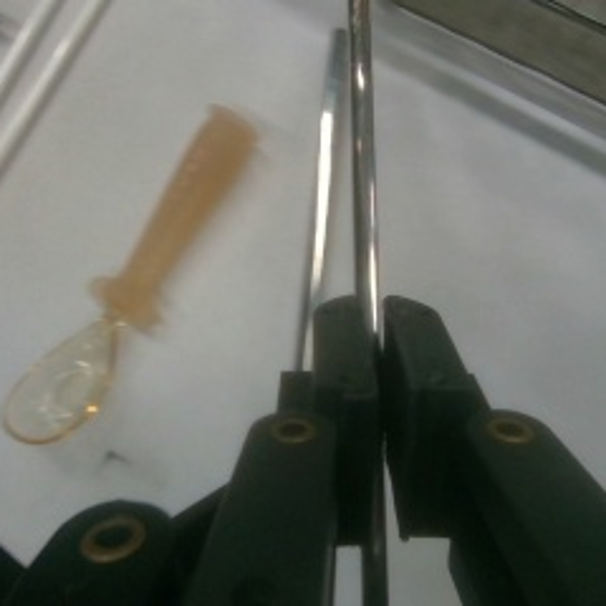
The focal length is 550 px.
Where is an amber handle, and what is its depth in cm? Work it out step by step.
Pixel: (220, 147)
Edges: (115, 317), (246, 122)
Size in the image = sqrt((246 - 115)^2 + (317 - 122)^2) = 235 px
Physical size: about 8.0 cm
Depth = focal length * physical size / size in the image = 550 * 8.0 / 235 = 18.7 cm
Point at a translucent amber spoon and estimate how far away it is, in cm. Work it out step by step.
Pixel: (56, 397)
Edges: (26, 441), (249, 126)
Size in the image = sqrt((249 - 26)^2 + (441 - 126)^2) = 386 px
Physical size: about 13.4 cm
Depth = focal length * physical size / size in the image = 550 * 13.4 / 386 = 19.1 cm
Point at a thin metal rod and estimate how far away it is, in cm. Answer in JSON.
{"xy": [337, 69], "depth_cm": 20.6}
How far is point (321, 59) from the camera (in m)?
0.208
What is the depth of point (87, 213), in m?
0.205
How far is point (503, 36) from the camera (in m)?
0.189
